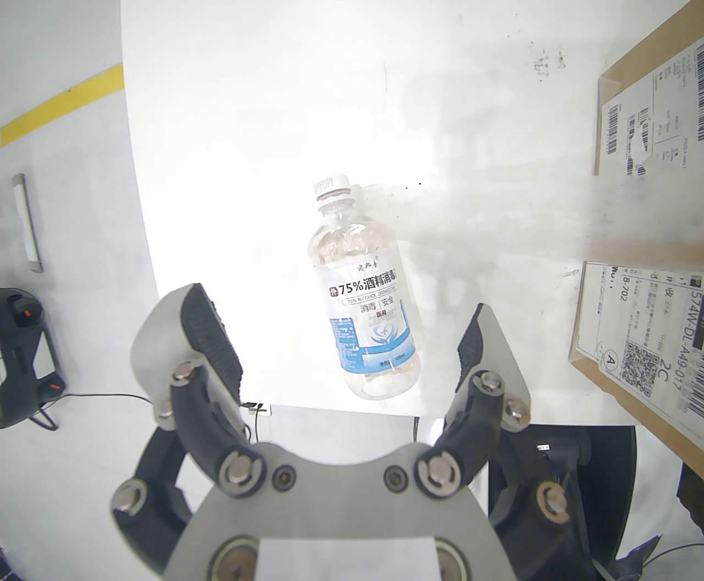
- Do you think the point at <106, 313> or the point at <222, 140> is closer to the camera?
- That's the point at <222, 140>.
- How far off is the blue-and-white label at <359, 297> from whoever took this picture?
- It's about 18.9cm away.
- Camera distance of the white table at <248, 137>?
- That's 24.7cm.
